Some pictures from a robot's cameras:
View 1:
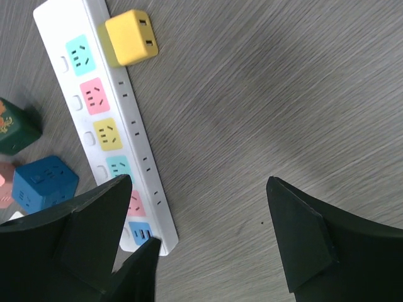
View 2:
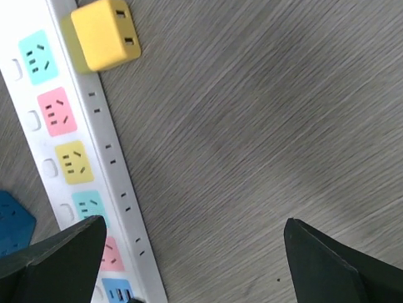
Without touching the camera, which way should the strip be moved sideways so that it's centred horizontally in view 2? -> right
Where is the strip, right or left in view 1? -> left
